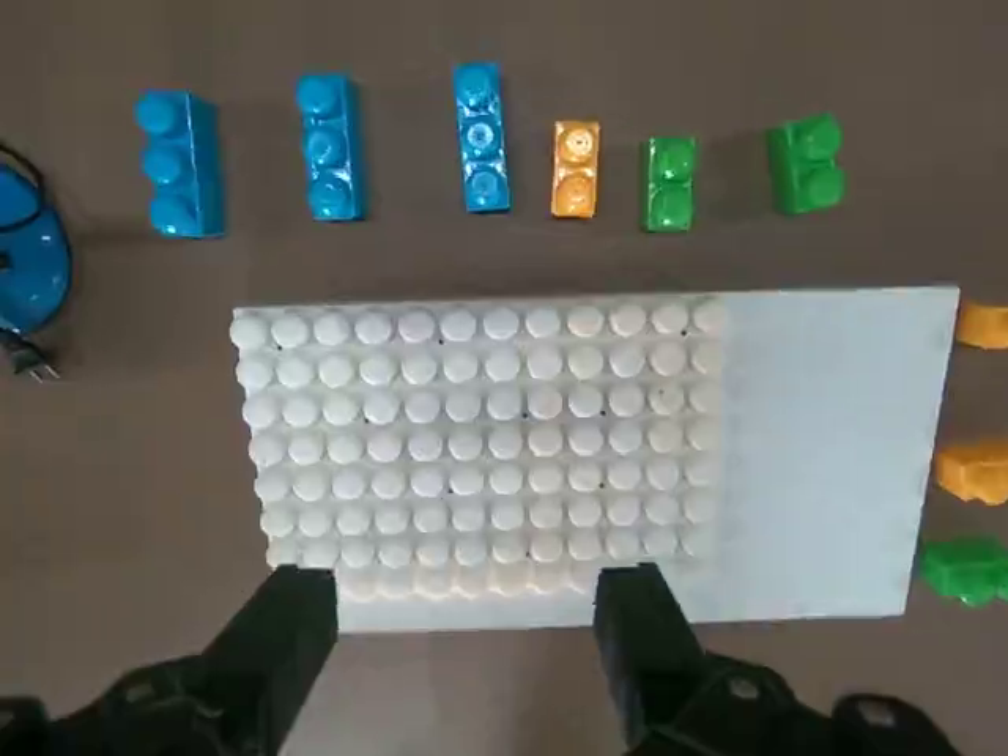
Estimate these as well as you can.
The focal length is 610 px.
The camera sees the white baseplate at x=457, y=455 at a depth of 0.480 meters.
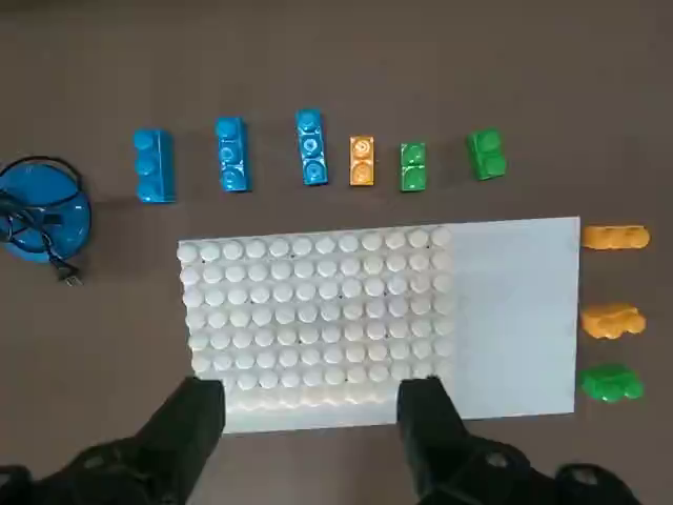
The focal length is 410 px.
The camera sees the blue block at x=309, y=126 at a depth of 0.512 meters.
